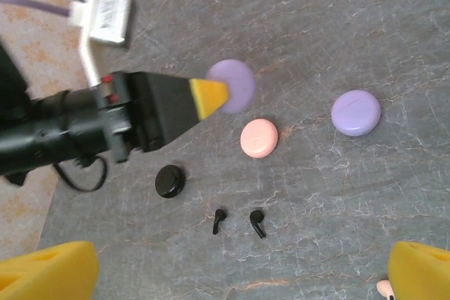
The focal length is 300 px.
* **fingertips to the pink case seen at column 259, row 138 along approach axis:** 0.257 m
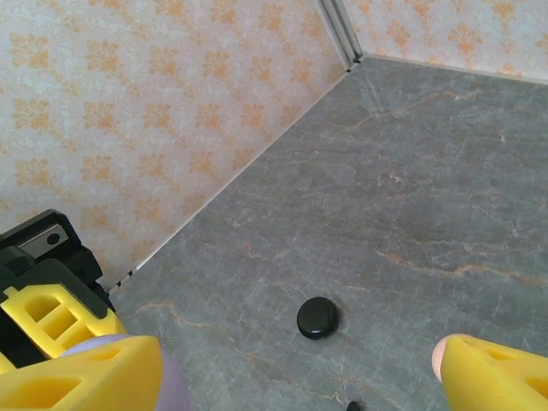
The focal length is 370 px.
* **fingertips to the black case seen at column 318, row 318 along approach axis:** 0.250 m
